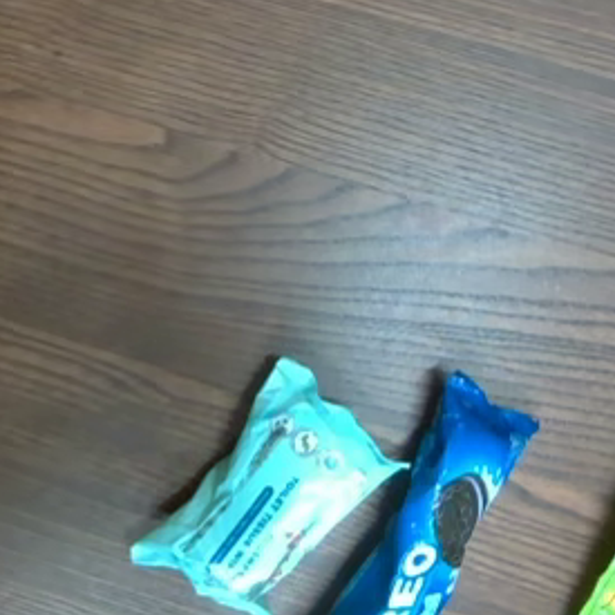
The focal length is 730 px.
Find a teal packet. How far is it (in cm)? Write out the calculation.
Location: (305, 468)
Endpoints: (200, 594), (345, 409)
Span in the image = √((345 − 200)² + (594 − 409)²) = 235 px
Actual span ≈ 11.7 cm
Depth = focal length × actual span / span in the image = 730 × 11.7 / 235 = 36.3 cm
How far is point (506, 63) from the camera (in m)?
0.385
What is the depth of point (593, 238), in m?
0.384
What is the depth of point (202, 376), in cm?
39.2
